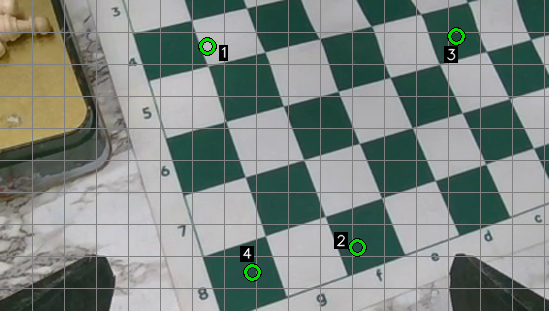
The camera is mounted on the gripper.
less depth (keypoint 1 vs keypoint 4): Keypoint 4
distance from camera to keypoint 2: 32.9 centimetres
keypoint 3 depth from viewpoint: 38.9 centimetres
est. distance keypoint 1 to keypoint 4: 14.5 centimetres
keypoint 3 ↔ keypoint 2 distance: 16.6 centimetres
